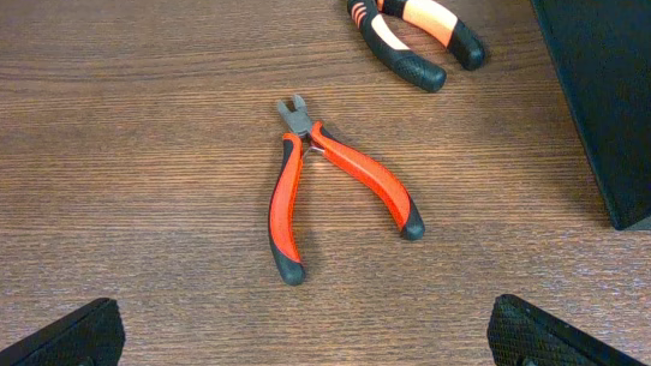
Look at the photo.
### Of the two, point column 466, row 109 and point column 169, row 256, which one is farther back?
Point column 466, row 109

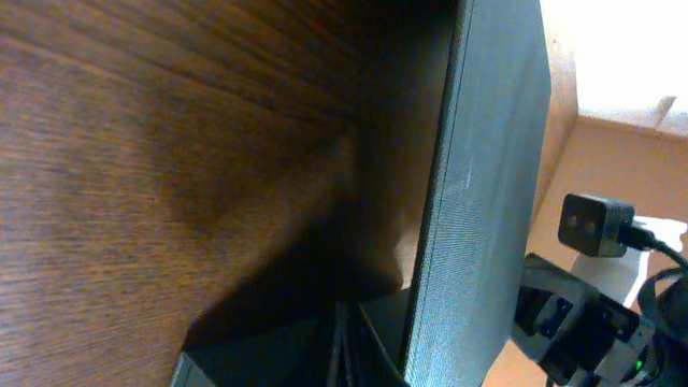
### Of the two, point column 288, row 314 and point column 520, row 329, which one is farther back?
Point column 520, row 329

